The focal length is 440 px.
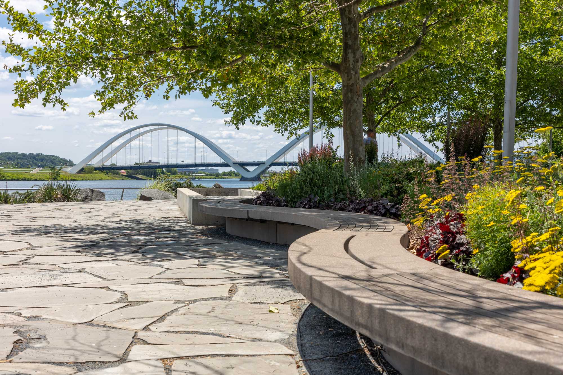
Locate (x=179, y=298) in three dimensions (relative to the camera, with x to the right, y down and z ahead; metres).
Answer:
(-0.82, 0.89, 3.54)

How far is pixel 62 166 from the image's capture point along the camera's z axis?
63.8 feet

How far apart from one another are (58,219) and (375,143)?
37.8 feet

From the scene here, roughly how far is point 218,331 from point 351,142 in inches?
259

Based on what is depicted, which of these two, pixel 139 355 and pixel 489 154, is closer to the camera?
pixel 139 355

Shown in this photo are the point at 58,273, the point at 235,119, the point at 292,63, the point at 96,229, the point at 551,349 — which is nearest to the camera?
the point at 551,349

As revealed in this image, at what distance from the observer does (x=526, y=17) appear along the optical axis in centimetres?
1060

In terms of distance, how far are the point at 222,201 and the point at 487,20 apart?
8.64 metres

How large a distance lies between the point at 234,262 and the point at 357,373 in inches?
116

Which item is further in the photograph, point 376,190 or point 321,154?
point 321,154

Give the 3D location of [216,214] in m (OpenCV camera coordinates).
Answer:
(-1.05, 0.44, 7.14)

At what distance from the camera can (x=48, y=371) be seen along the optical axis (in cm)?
218

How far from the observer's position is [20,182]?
1923 cm

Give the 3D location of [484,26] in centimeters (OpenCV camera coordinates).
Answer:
(564, -448, 1230)

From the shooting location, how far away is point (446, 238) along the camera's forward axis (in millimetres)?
3152

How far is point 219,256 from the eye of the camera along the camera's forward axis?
5.44 meters

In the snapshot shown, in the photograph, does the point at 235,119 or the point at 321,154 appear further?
the point at 235,119

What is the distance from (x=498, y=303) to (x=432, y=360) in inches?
18.1

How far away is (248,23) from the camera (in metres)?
8.06

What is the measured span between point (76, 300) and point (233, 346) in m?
1.54

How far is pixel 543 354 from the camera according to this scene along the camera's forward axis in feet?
4.27

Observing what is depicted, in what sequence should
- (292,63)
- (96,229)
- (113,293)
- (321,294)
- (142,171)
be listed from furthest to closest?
(142,171)
(292,63)
(96,229)
(113,293)
(321,294)

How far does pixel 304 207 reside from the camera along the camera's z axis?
7.01 meters
